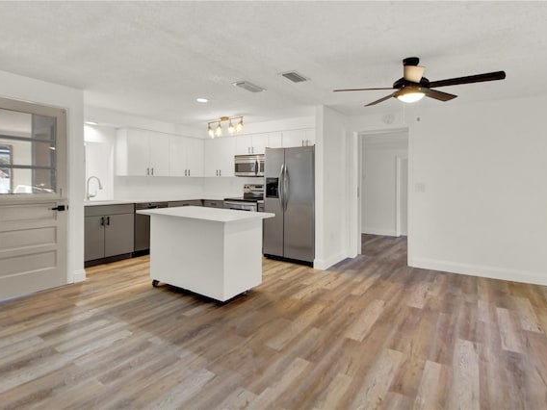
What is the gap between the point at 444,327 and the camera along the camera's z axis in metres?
2.82

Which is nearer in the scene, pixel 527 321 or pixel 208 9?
pixel 208 9

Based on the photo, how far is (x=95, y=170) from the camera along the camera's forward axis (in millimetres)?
5749

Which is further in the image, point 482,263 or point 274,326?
point 482,263

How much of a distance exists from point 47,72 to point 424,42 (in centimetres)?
358

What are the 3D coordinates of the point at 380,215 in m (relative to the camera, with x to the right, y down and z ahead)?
(2.60, 0.24, 7.79)

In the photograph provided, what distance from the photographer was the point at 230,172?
6592mm

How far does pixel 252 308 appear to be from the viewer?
324 centimetres

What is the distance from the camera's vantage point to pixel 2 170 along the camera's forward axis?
3444 millimetres

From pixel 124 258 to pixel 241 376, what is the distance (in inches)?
151

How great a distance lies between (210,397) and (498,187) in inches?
168

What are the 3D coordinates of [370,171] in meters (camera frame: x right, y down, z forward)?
(2.37, -0.81, 7.89)

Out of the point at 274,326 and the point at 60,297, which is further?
the point at 60,297

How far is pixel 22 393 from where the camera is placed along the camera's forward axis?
6.48 feet

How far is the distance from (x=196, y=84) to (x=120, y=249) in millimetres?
2926

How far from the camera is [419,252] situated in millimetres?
4811

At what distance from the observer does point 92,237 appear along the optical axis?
4792mm

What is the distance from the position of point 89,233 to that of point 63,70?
7.63 feet

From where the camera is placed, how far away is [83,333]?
2.72 m

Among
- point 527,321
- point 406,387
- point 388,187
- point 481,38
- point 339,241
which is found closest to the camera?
point 406,387

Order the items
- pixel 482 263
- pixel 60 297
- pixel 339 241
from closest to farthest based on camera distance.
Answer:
pixel 60 297 → pixel 482 263 → pixel 339 241

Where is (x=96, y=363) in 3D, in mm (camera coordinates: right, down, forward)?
(-1214, 1091, 2282)

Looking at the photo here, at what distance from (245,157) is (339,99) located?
2439mm
